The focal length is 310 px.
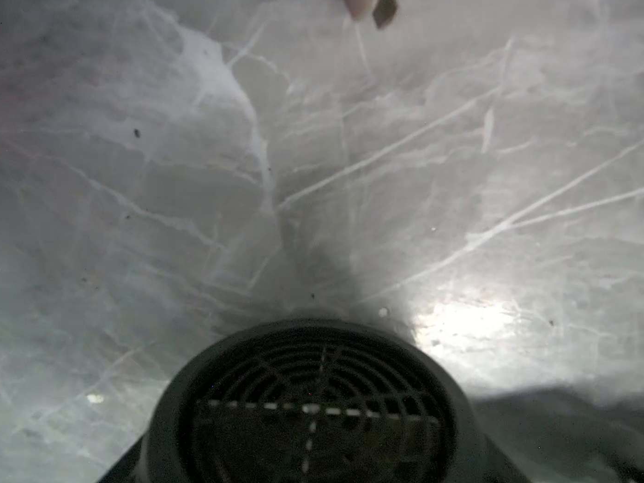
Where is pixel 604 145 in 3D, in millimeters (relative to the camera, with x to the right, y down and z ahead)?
(81, -26, 88)

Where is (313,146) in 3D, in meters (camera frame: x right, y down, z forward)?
(-0.002, -0.026, 0.089)

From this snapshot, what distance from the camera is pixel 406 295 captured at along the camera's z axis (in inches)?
3.91

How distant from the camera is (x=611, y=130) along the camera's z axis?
0.087 m

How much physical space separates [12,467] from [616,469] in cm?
22.5

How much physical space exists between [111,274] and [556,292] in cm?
14.2

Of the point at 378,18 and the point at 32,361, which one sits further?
the point at 32,361

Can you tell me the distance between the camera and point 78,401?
110mm

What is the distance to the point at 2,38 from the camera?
8.3cm

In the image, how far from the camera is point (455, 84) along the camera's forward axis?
0.085 meters

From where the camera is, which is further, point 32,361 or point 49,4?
point 32,361

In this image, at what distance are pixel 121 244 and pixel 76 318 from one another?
0.099 feet

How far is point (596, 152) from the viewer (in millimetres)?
89

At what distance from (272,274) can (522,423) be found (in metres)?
0.100

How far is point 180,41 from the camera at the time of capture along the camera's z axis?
83mm

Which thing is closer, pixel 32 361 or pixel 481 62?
pixel 481 62

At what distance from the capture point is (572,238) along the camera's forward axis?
94 millimetres

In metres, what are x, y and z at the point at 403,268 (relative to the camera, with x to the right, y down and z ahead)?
(0.025, 0.008, 0.097)

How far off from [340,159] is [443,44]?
0.129ft

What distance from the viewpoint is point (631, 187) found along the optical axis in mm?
91

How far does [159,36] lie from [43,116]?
40mm
